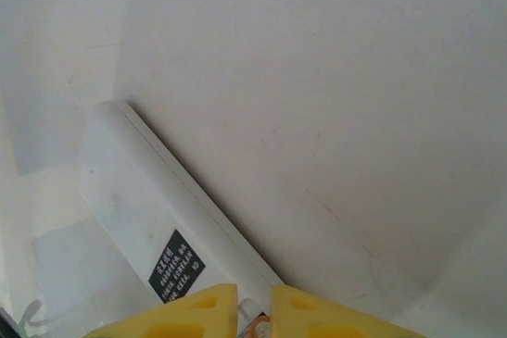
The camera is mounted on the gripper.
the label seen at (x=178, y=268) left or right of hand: Left
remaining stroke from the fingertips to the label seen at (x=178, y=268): 3 centimetres
